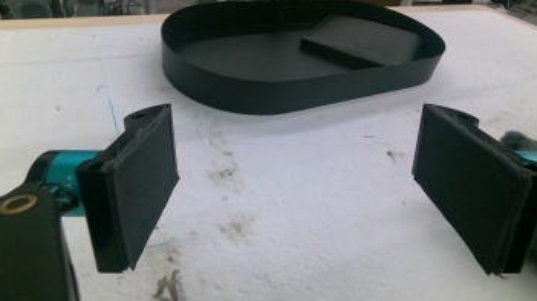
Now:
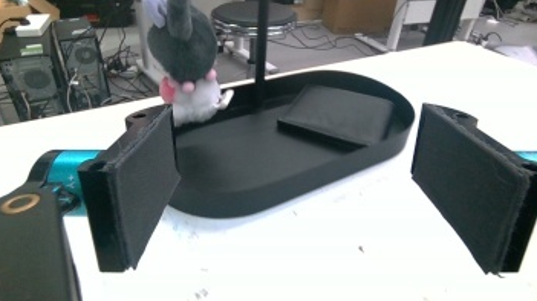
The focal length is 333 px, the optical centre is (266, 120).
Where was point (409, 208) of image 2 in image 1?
hidden
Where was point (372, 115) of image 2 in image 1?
[400, 44]
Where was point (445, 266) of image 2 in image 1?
hidden
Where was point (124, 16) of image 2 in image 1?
out of view
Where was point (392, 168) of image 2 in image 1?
[420, 94]
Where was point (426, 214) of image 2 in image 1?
hidden
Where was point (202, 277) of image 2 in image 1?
[226, 160]
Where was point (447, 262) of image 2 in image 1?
hidden
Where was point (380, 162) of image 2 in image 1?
[406, 87]
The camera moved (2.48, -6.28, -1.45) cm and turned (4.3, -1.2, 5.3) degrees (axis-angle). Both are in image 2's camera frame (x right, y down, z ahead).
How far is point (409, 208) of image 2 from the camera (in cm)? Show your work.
Same point in image 1: hidden, so can't triangulate
Depth ≈ 28.4 cm
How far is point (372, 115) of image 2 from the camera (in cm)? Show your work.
Same point in image 1: (400, 44)
Lens distortion: small
Corrected for the turn = (400, 44) rotated by (-4.3, 1.2, -5.3) degrees = (400, 57)
Shift in y = 57 − 115 = -58 px
Pixels from centre = 57 − 120 = -63 px
Depth = (focal length × move down − pixels from centre × move ahead) ÷ shift = (333 × (-6.28) − (-63) × (-1.45)) ÷ (-58) = (-2091.24 − 91.35) ÷ (-58) = -2182.59 ÷ (-58) = 37.6 cm
